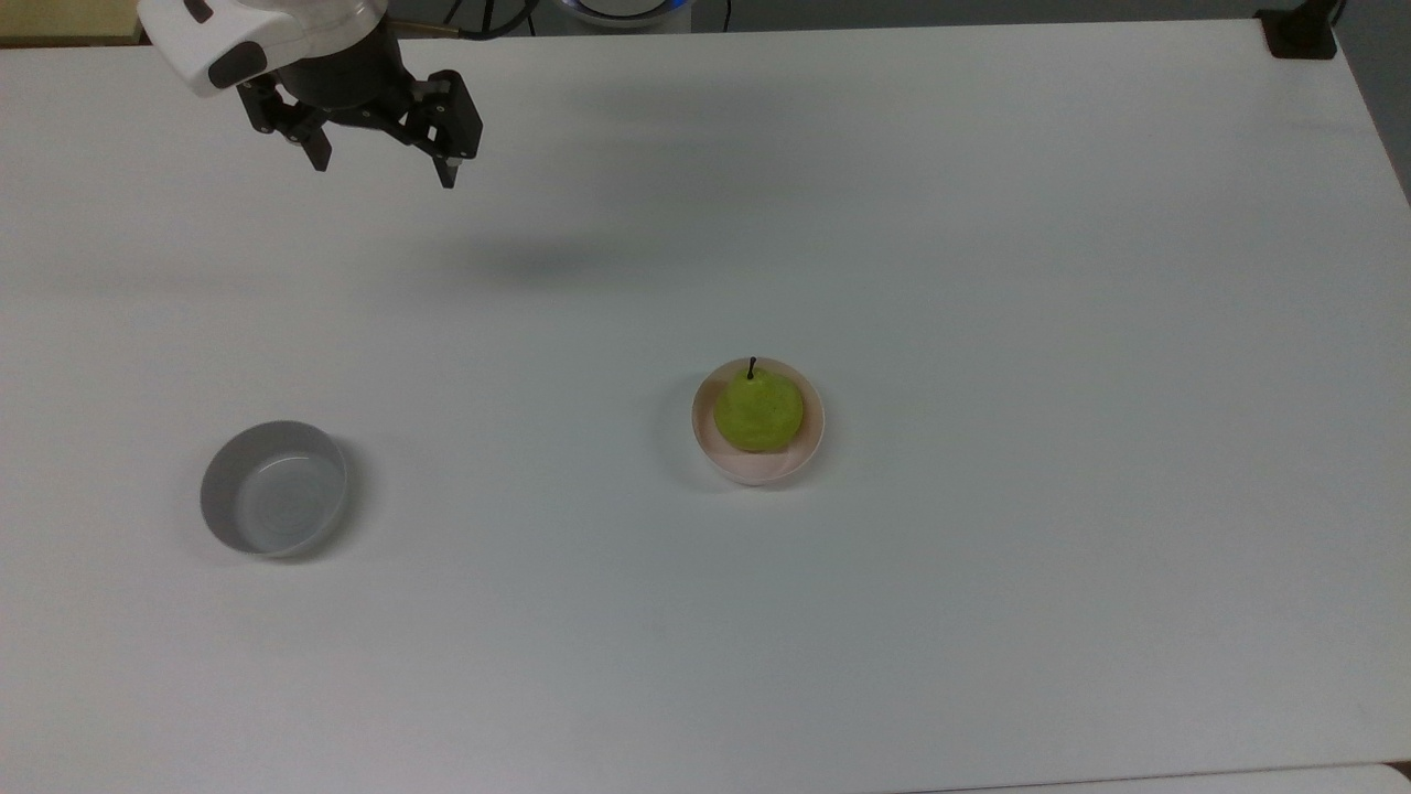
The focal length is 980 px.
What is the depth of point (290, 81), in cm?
58.6
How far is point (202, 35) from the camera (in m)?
0.515
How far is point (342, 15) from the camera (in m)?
0.533
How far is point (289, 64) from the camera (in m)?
0.568
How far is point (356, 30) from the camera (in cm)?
54.8
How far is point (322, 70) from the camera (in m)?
0.568
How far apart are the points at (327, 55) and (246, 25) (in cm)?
5.7
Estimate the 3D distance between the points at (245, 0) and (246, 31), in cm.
1.5
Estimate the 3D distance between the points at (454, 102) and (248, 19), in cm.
14.5
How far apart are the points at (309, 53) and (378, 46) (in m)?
0.046
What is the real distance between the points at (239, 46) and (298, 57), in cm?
4.7
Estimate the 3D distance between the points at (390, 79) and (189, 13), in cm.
11.9
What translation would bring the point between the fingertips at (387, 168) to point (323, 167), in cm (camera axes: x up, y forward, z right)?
-0.1, -0.7, -4.4
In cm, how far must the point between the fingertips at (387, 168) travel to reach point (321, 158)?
4.6
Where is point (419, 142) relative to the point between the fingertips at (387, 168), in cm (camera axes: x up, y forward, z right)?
0.4, -5.7, 4.0
